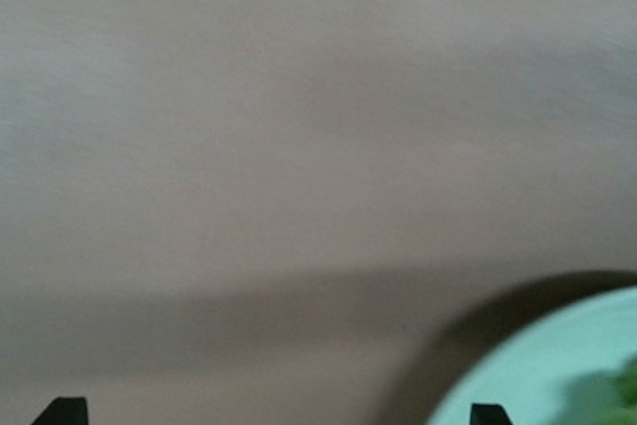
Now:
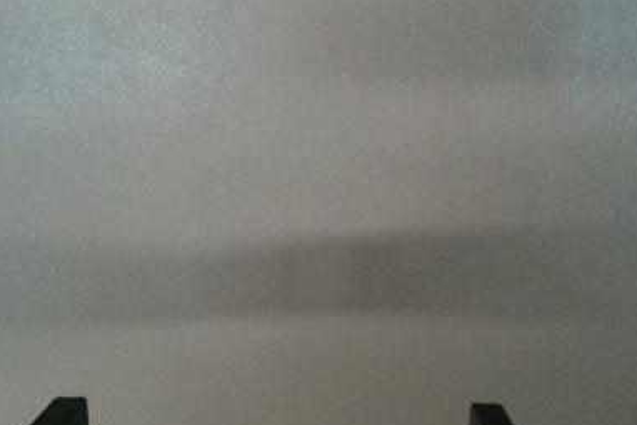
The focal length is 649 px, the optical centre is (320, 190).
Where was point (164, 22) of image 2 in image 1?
out of view
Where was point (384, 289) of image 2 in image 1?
out of view
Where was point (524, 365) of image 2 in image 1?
[112, 347]
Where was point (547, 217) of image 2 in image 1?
[112, 190]
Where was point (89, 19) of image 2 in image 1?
out of view
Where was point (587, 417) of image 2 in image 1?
[186, 400]
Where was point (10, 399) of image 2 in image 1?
out of view
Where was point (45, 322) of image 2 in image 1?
out of view
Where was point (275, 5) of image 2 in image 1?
out of view
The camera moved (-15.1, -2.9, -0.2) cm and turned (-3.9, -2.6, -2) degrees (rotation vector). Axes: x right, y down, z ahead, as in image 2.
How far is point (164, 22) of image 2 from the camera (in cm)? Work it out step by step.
Same point in image 1: out of view, so can't triangulate
Depth by eye ≈ 23.1 cm
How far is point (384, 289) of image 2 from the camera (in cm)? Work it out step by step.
Same point in image 1: out of view, so can't triangulate
Depth by eye ≈ 25.1 cm
